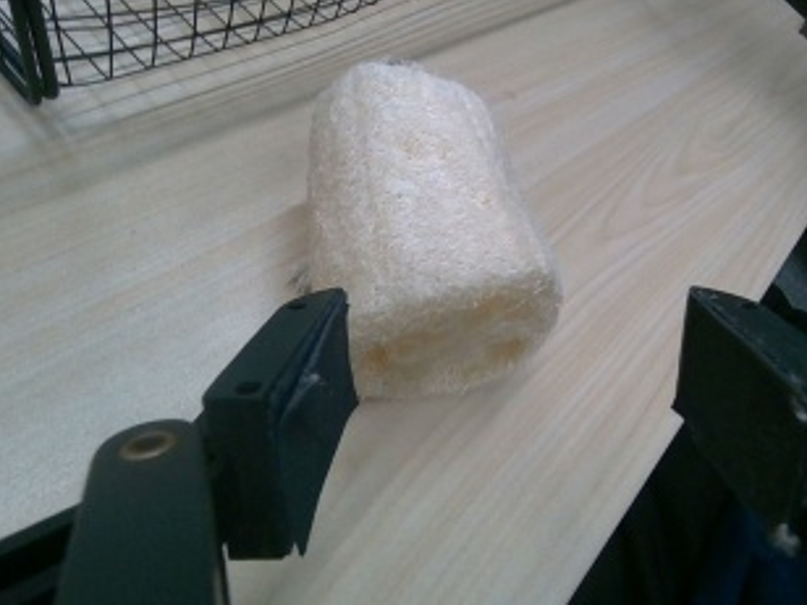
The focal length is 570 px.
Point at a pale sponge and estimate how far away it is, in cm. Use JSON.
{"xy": [436, 255], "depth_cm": 12.4}
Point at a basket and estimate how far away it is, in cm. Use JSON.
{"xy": [69, 32], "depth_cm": 18.3}
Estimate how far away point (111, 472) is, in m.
0.06
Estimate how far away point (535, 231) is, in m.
0.14
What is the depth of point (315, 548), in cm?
14.3
